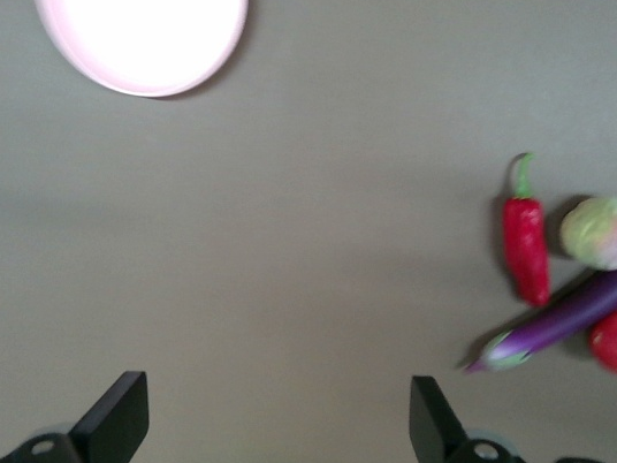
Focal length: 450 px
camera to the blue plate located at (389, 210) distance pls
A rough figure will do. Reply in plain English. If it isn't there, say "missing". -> missing
